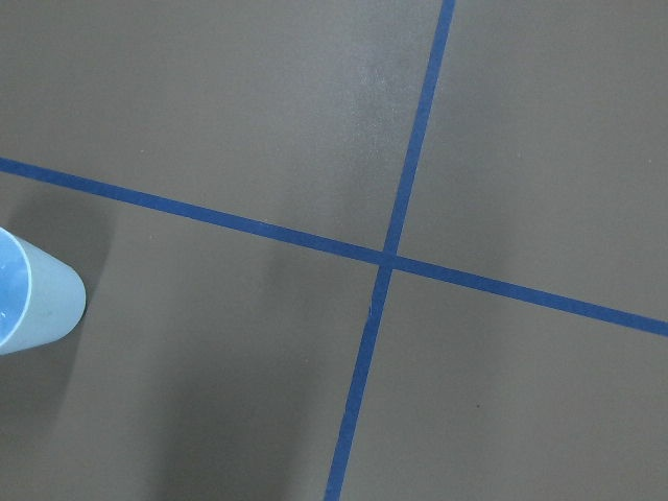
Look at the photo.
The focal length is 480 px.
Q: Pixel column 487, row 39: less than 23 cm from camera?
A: No.
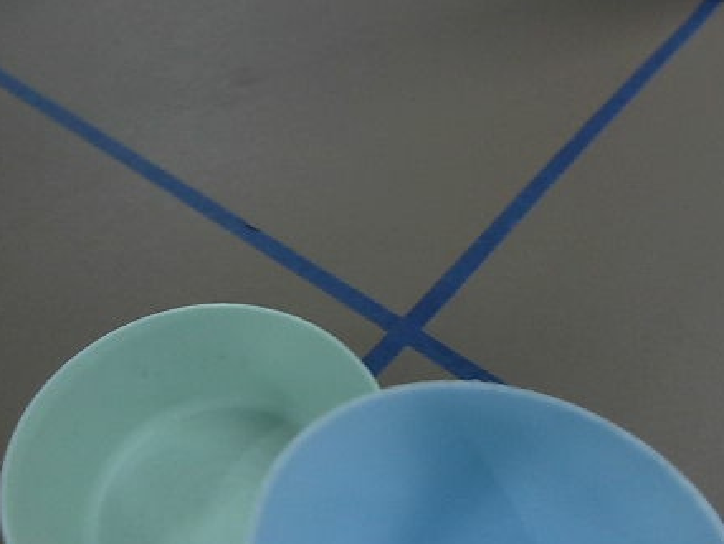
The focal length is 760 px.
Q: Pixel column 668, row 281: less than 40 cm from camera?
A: Yes.
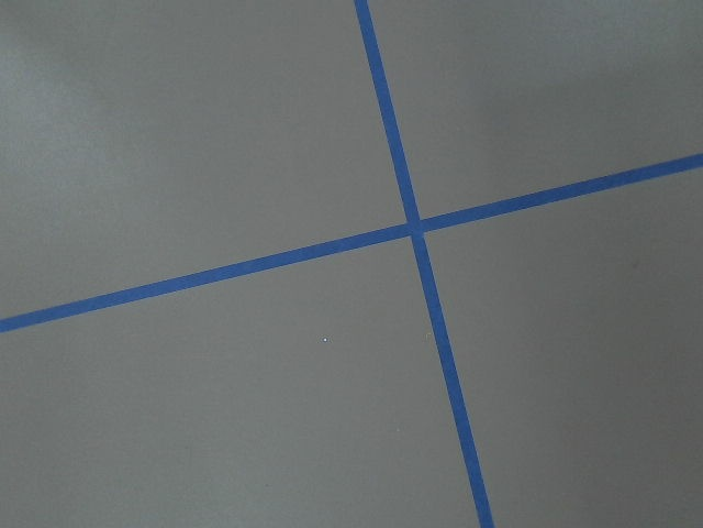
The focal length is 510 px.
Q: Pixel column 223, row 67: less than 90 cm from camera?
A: Yes.
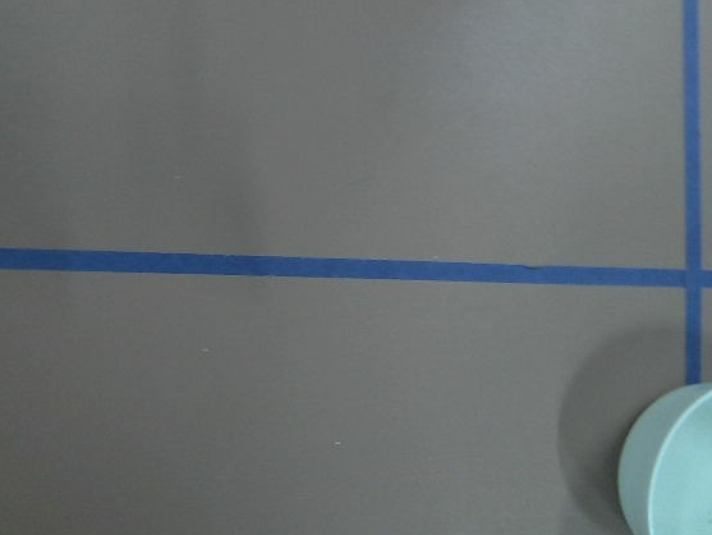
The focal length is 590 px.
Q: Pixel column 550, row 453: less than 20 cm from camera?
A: No.
